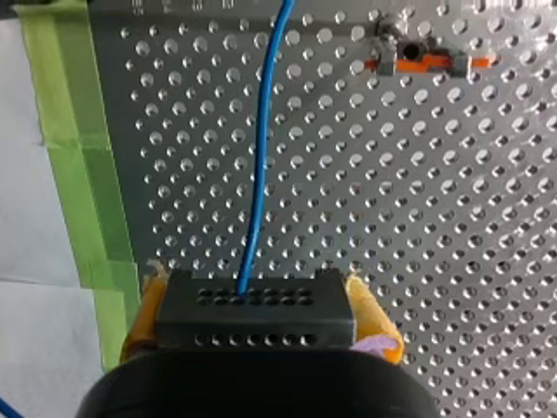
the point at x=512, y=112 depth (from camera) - 339 mm
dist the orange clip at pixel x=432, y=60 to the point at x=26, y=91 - 298 mm
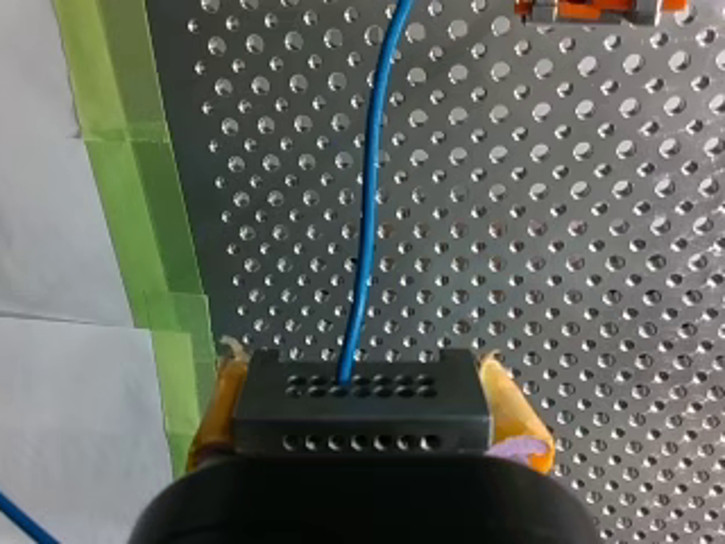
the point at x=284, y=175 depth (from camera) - 370 mm
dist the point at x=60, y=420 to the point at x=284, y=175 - 258 mm
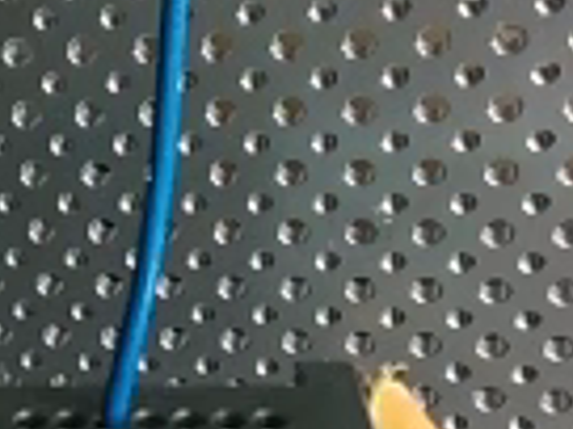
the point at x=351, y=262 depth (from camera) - 395 mm
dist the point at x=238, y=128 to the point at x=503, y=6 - 81 mm
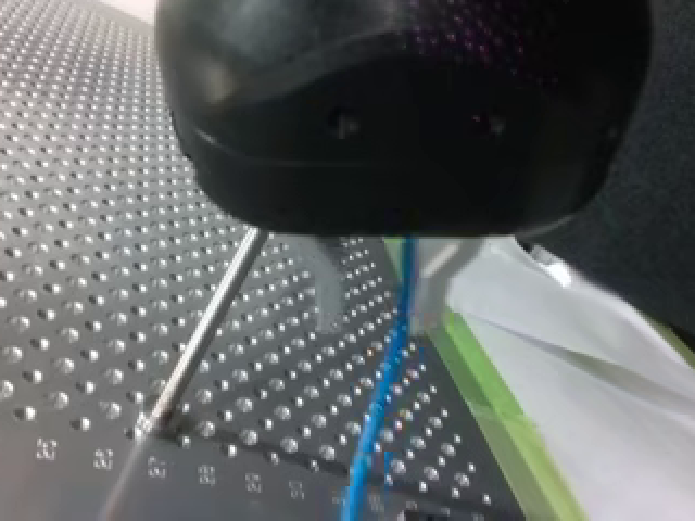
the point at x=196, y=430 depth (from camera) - 274 mm
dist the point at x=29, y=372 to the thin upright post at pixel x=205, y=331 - 74 mm
